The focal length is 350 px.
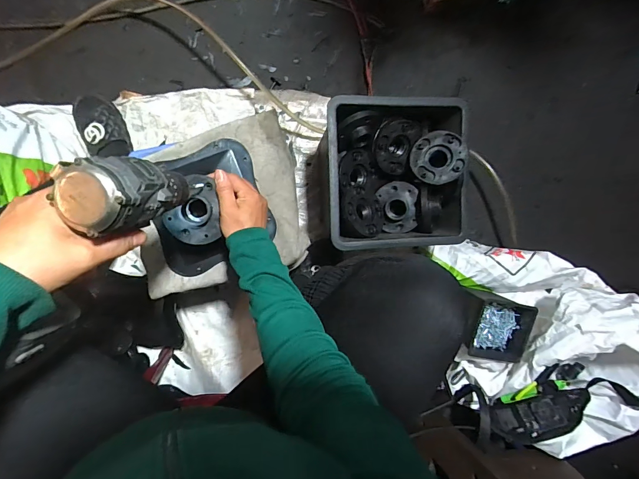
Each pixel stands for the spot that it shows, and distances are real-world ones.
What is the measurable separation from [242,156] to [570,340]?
2.307 feet

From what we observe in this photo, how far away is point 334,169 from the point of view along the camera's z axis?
58.7 centimetres

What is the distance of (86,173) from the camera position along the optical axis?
0.812ft

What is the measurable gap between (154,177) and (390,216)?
0.44 metres

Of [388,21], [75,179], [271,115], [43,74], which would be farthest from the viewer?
[388,21]

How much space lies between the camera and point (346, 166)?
2.050 ft

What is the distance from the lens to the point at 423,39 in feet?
2.87

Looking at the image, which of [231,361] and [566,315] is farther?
[231,361]

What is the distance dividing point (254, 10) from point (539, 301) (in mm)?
959

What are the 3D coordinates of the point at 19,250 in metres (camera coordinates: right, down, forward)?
(-0.208, 0.008, 0.242)

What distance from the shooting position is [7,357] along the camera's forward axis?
0.924 feet

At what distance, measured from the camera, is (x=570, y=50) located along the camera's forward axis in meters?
0.95

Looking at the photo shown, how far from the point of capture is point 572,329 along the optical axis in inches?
26.97

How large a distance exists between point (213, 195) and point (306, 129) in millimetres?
406

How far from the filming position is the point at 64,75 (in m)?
0.74

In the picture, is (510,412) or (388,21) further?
(388,21)

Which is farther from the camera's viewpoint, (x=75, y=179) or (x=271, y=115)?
(x=271, y=115)

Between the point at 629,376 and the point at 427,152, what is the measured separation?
70.5 centimetres

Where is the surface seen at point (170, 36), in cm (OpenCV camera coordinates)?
(-32.5, -44.4, 76.0)

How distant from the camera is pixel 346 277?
48.0 centimetres

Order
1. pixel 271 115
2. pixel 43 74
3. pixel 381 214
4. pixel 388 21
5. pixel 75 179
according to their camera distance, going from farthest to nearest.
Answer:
pixel 388 21 → pixel 43 74 → pixel 381 214 → pixel 271 115 → pixel 75 179

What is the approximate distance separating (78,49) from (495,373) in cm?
114.2

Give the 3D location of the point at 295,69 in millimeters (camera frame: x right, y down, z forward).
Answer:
(-56, -394, 809)
